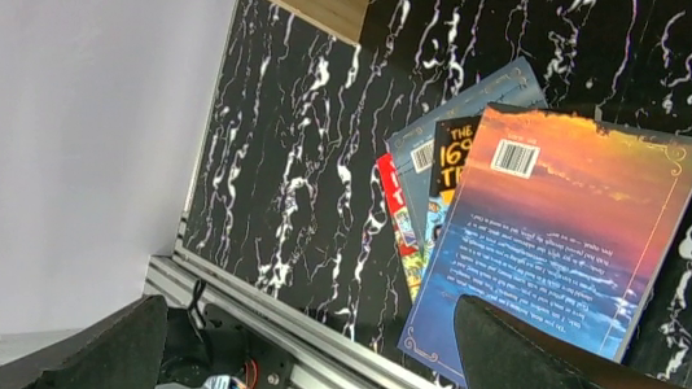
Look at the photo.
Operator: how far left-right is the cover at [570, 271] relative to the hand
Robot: right by 17.3 cm
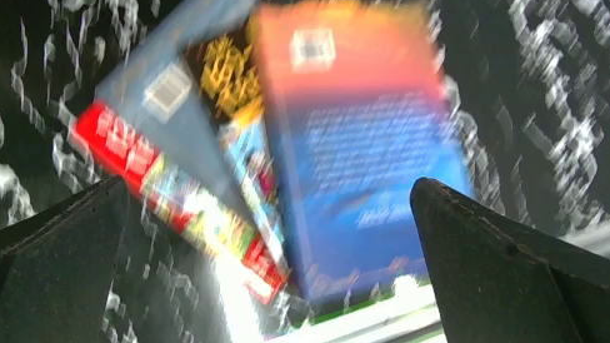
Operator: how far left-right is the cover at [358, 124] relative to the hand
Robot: right by 5.7 cm
